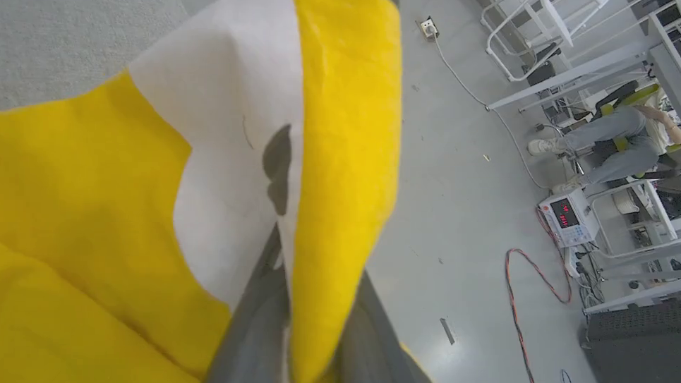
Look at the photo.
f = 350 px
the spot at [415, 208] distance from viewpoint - 1.17 m.
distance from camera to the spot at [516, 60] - 2.50 m.
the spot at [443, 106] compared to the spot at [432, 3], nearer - The spot at [443, 106].
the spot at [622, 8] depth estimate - 2.53 m.
